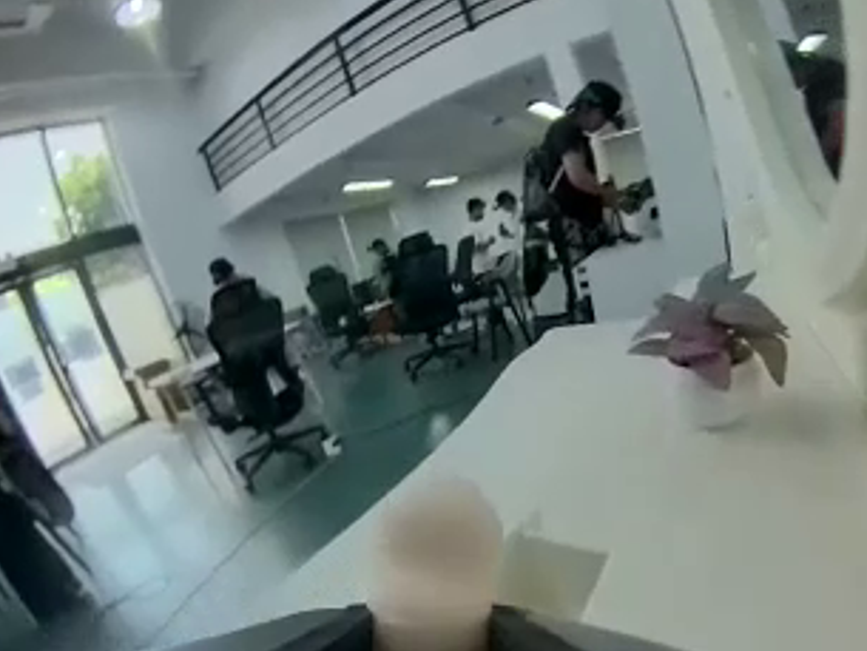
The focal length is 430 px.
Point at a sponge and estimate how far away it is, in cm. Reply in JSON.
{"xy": [442, 572], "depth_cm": 10.3}
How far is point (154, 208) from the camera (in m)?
4.851
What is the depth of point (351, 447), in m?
2.599
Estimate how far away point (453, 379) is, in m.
3.212
